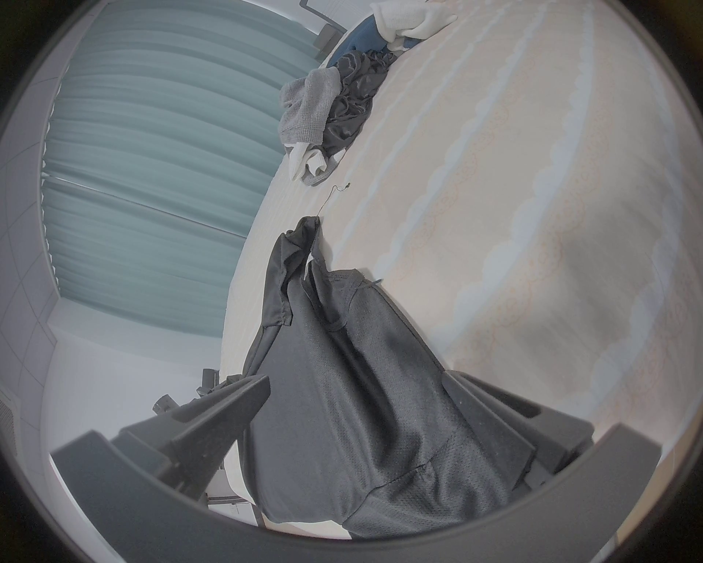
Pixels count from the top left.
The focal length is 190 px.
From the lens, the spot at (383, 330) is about 5.3 inches away.
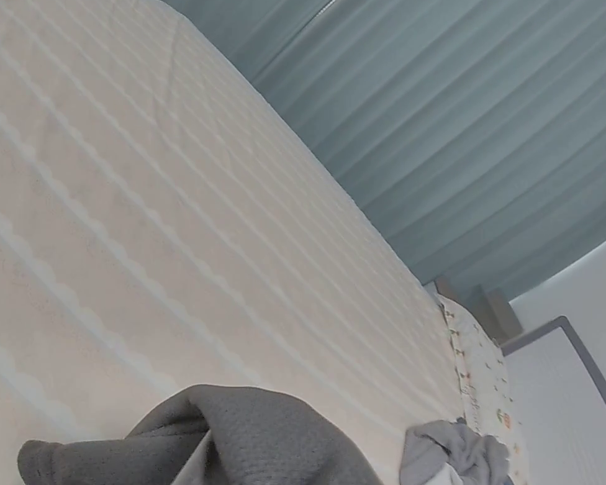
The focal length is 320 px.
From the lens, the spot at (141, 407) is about 8.9 inches away.
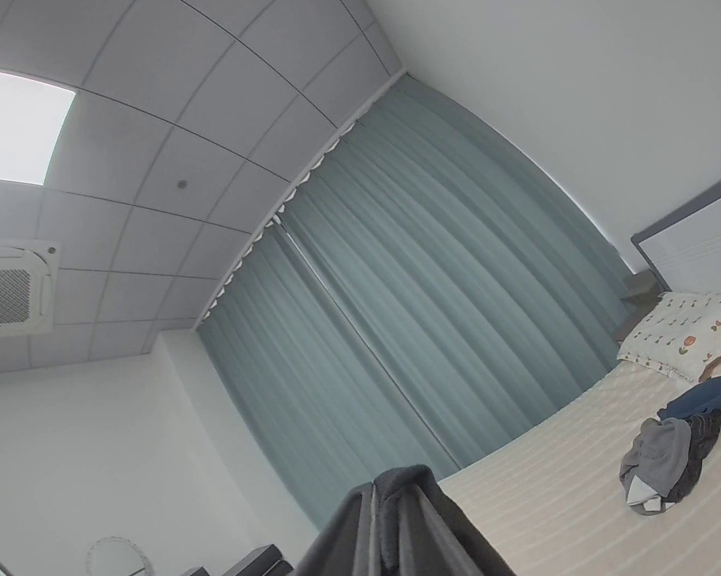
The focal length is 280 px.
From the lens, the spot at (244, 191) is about 88.2 inches away.
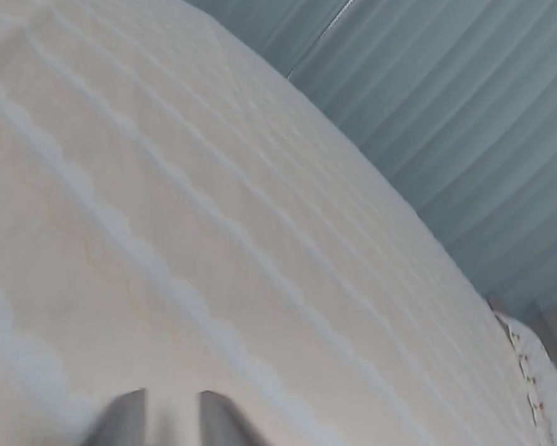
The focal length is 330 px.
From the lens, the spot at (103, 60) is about 9.9 inches away.
